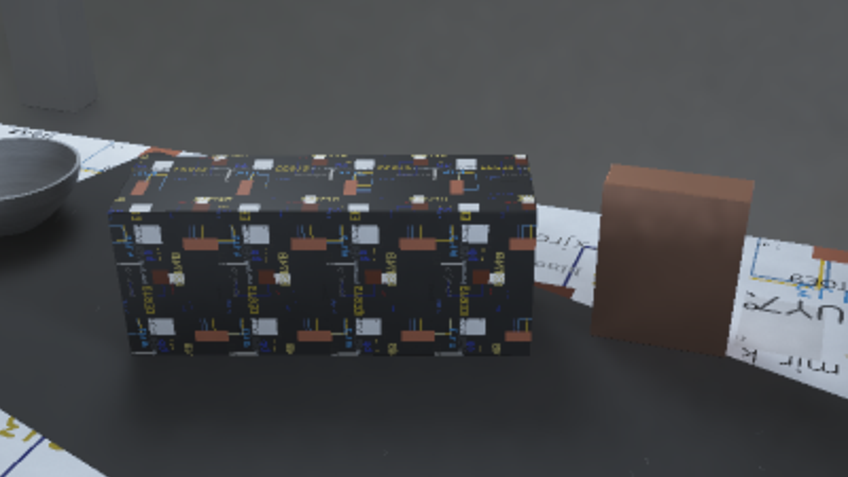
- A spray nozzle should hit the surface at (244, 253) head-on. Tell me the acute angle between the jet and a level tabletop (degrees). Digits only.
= 0
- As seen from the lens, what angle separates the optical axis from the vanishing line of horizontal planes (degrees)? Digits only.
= 28
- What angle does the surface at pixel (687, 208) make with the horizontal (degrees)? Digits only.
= 90
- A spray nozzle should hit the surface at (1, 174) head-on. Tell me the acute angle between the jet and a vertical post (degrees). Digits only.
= 49
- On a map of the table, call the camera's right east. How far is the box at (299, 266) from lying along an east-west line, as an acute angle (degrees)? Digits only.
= 0
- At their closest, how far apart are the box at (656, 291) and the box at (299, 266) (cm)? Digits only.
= 3.6
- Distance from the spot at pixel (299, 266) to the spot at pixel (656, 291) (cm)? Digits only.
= 19.7
